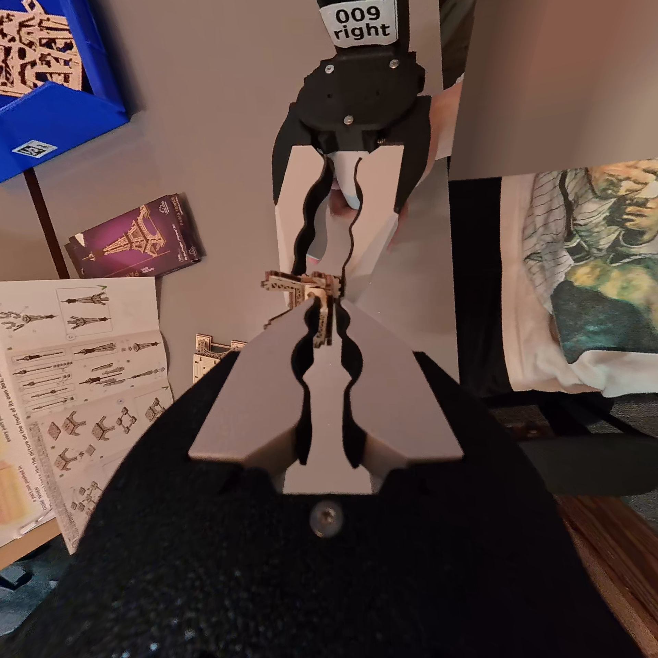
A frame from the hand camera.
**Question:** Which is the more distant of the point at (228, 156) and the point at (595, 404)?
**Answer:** point at (595, 404)

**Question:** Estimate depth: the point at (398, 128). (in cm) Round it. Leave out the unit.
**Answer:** 16

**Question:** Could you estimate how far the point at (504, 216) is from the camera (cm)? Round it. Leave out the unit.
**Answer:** 38

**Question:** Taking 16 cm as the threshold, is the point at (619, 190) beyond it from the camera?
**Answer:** Yes

